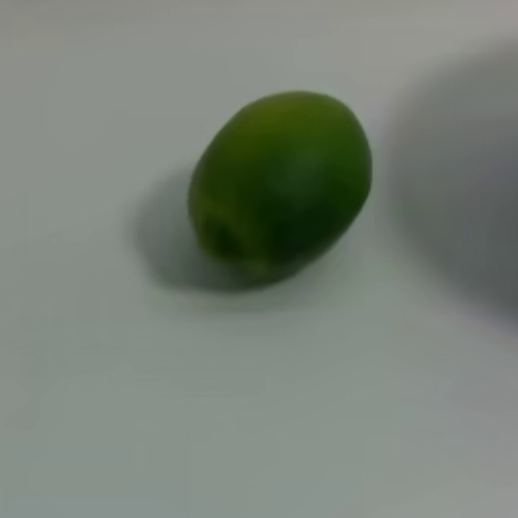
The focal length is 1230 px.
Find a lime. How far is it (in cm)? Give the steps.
Location: (284, 175)
Opposite edges: (217, 260), (344, 105)
Apparent size = √((344 − 217)² + (260 − 105)²) = 200 px
Actual size ≈ 7.4 cm
Depth = focal length × actual size / apparent size = 1230 × 7.4 / 200 = 45.5 cm
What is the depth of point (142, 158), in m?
0.534
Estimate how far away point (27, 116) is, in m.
0.558
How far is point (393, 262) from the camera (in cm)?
48.6
